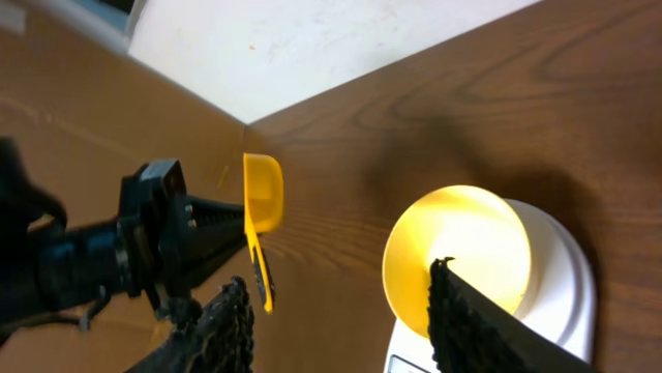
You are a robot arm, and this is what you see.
Q1. Looking at this photo, is pixel (614, 159) or pixel (547, 354) farther from where the picture was taken?
A1. pixel (614, 159)

Q2. Could you tell me how far apart pixel (633, 230) and pixel (614, 159) really are, in mm? Number only.
A2. 62

Q3. Find the depth of pixel (644, 131). Answer in mm. Number only.
A3. 262

Q4. How far away from the viewer does pixel (139, 75) sit, in mm? Number only.
A4. 849

Q5. Need depth of pixel (184, 166) from the camera. Answer in mm. Number only.
A5. 903

Q6. Compute the depth of pixel (127, 198) in camera coordinates. Answer in mm. Number only.
A6. 233

